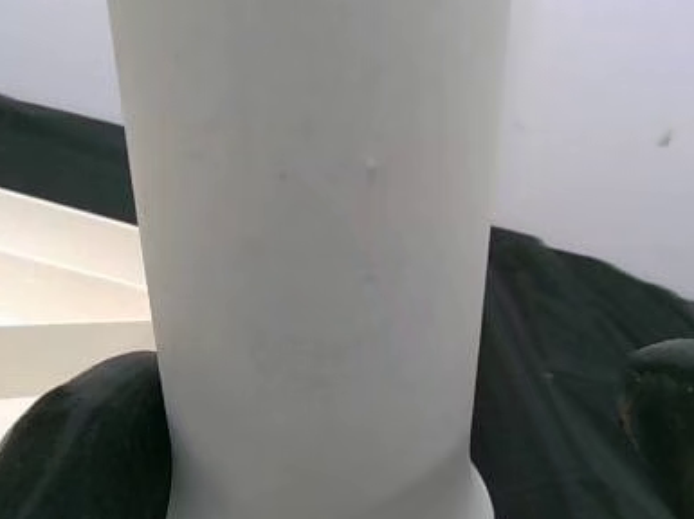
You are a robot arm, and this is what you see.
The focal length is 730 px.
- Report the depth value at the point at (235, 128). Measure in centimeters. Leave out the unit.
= 6.5
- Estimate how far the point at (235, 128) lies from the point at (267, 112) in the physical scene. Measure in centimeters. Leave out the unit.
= 0.3
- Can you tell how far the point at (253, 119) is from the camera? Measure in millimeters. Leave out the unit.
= 64
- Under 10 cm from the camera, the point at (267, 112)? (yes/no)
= Yes
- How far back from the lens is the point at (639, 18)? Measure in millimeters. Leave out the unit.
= 440
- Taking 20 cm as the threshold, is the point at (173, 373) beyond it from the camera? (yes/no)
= No
